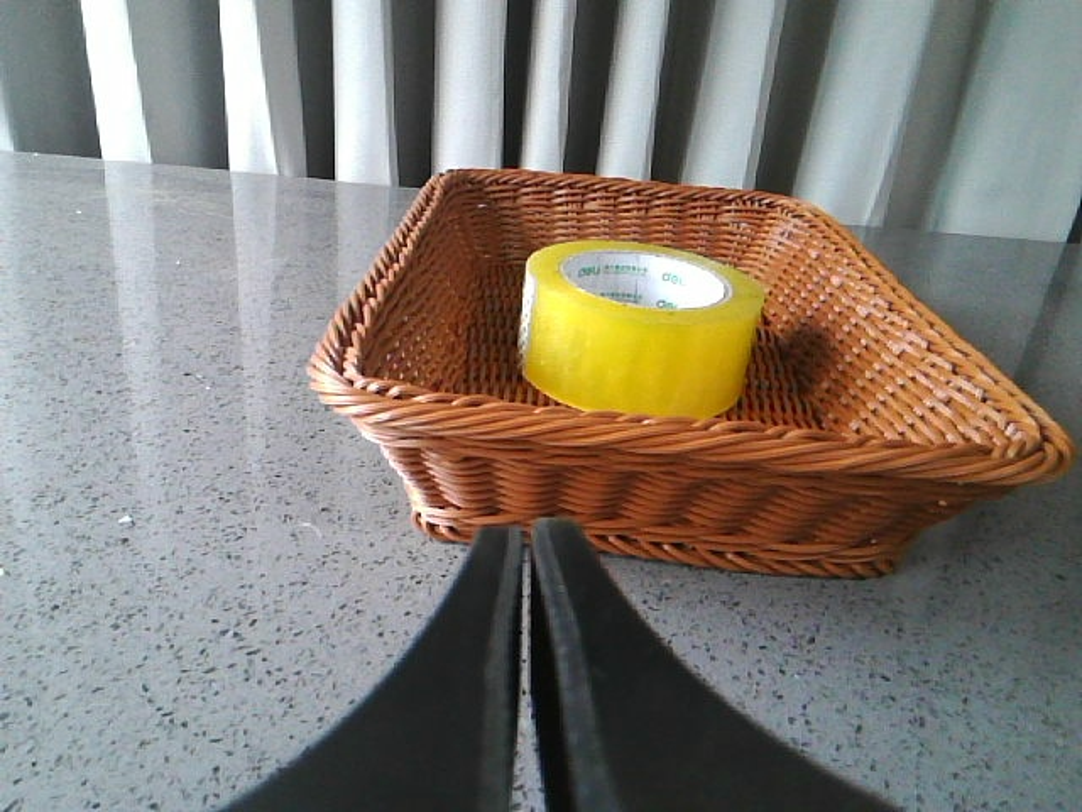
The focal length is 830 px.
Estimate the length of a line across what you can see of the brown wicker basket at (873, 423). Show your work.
Real size ≈ 23.9 cm
Opposite edges: (324, 336), (1044, 412)
Size in pixels = √((1044 - 324)² + (412 - 336)²) = 724 px
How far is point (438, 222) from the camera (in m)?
0.449
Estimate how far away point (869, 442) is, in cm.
24.3
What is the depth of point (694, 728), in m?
0.067
